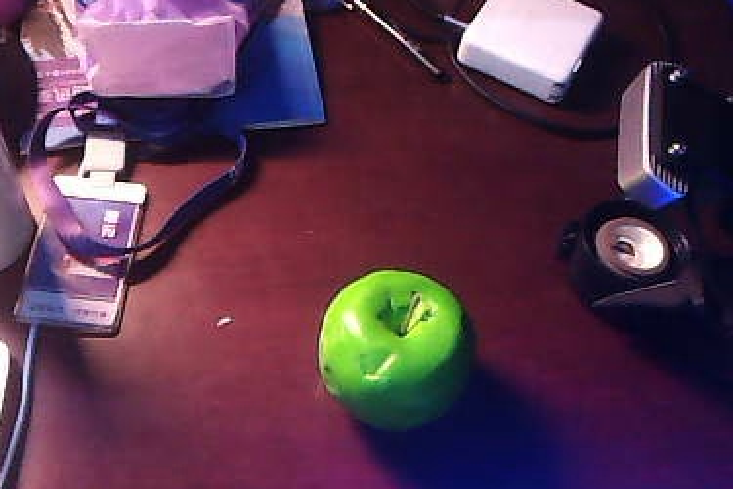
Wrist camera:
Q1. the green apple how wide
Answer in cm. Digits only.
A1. 7.7

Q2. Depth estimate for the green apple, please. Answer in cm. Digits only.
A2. 44.2

